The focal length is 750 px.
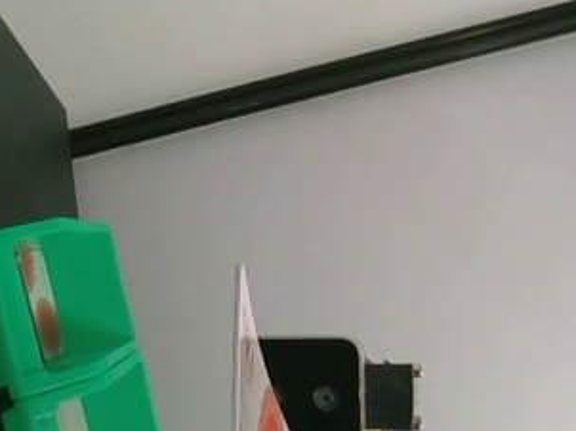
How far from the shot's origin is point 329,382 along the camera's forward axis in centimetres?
24.6

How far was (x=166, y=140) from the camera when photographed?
97.2 centimetres

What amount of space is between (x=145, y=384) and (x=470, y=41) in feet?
1.940

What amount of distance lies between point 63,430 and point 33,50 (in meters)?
0.439

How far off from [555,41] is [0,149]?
2.264 ft

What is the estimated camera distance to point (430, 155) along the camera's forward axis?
93.3cm

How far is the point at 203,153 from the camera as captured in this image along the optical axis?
3.149ft

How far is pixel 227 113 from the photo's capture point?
96.6 centimetres

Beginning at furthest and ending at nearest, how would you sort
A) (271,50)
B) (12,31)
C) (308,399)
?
(271,50) → (12,31) → (308,399)

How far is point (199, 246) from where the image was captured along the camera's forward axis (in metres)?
0.906

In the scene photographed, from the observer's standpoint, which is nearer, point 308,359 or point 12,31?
point 308,359

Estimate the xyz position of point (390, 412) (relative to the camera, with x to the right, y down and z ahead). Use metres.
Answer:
(0.033, 0.065, 0.247)

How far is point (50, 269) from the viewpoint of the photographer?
67.1cm

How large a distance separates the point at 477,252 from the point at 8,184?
522mm

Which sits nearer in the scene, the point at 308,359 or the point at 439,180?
the point at 308,359

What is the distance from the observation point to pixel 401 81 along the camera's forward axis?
97.7 centimetres

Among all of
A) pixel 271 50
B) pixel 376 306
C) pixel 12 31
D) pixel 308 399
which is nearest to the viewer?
pixel 308 399

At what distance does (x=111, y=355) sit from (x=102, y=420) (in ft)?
0.397

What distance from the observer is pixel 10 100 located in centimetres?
72.7

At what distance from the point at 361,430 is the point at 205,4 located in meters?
0.672

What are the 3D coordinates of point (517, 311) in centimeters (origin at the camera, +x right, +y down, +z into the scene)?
(25.4, 10.8, 84.9)

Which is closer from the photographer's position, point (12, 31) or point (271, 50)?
point (12, 31)

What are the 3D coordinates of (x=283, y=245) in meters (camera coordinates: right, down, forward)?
(-0.007, 0.036, 0.900)
